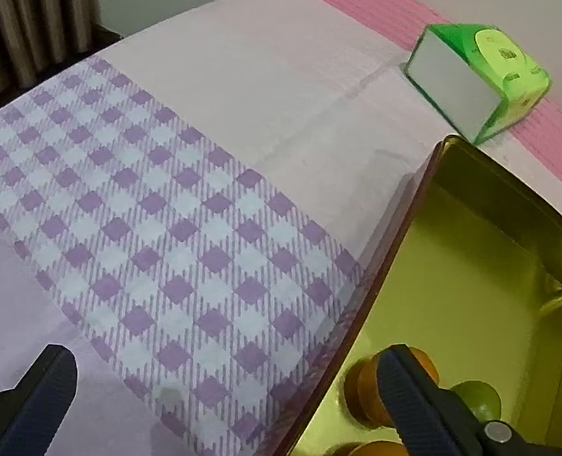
Tell me how far into the scene the surface at 339,411 sits, measured from the camera. [mm] A rough figure will do. Digits only.
188
I want to know how far the surface at 243,307 is from the camera. [mm] A rough figure will do. Digits only.
205
the surface at 139,128 vs the surface at 399,28, which is further away
surface at 399,28
Find which of the surface at 496,96 and the surface at 512,438 lies farther from the camera.
surface at 496,96
How far off is the surface at 484,331 from whoever took this picture (mm)? A rough figure will do. Digits only.
230
